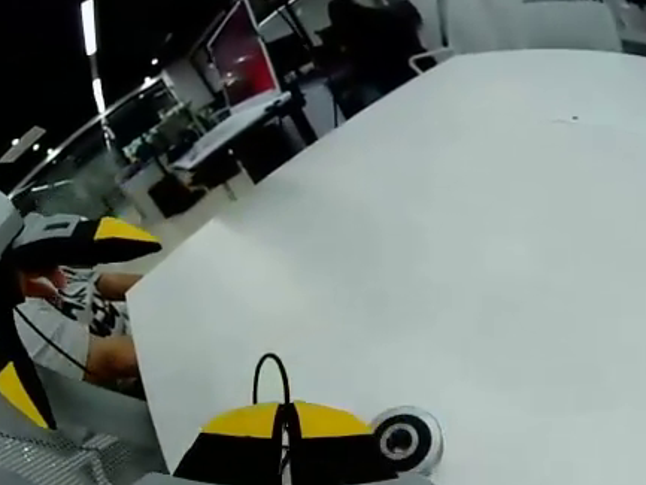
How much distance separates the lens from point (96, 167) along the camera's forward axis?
12.729 feet

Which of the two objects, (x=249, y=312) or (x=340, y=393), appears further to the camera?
(x=249, y=312)

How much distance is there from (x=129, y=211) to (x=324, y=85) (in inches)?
141.32

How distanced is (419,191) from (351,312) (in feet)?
0.552

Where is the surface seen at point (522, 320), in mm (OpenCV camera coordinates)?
(130, 49, 170)

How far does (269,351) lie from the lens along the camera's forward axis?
24.2 centimetres

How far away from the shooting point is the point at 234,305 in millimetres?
310

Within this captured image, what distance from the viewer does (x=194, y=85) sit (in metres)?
4.433

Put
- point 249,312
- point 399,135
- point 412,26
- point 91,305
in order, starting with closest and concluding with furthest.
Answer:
point 249,312, point 399,135, point 91,305, point 412,26

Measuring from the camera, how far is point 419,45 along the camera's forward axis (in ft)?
5.954

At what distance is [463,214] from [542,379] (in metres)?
0.174

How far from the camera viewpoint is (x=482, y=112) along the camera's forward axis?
1.441ft

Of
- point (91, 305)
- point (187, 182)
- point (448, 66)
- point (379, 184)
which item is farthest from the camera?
point (187, 182)

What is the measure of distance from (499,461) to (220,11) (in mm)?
5136

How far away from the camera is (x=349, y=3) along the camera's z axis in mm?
1603

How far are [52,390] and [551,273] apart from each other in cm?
41.5

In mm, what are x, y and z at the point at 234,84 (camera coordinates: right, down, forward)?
(-218, -412, 721)

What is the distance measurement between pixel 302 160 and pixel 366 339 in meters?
0.449

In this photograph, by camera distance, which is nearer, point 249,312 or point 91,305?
point 249,312

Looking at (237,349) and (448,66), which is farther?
(448,66)

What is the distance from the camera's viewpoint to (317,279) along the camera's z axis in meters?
0.291

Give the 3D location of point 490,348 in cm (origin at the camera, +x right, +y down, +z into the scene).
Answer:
(10.4, 6.4, 16.7)

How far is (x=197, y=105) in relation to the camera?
4.547m
